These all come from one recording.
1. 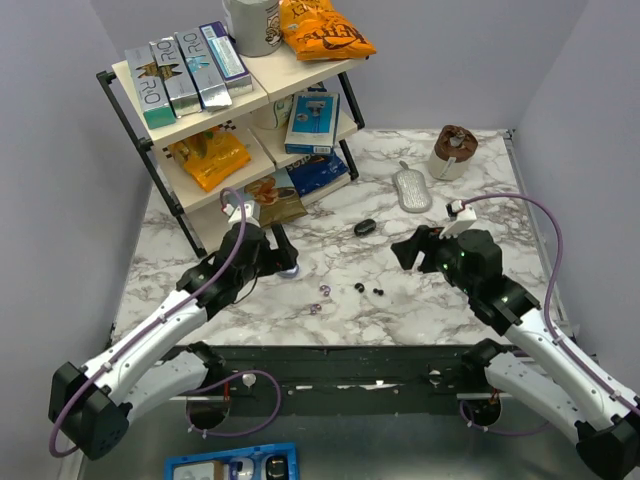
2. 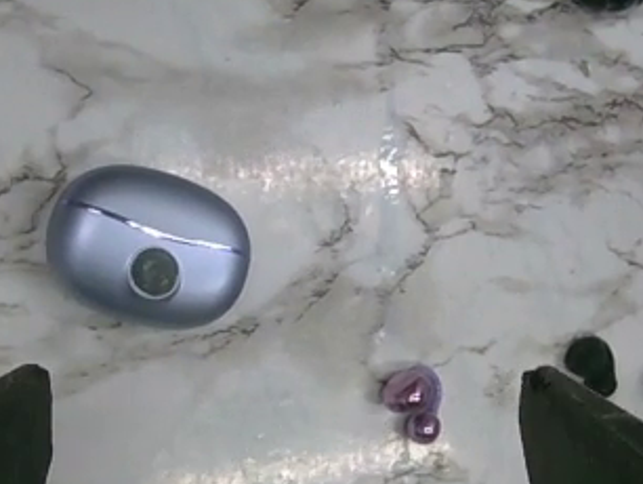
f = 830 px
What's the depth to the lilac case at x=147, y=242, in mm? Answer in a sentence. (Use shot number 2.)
I'd estimate 247 mm.
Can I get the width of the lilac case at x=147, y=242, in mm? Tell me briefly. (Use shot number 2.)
About 62 mm across.
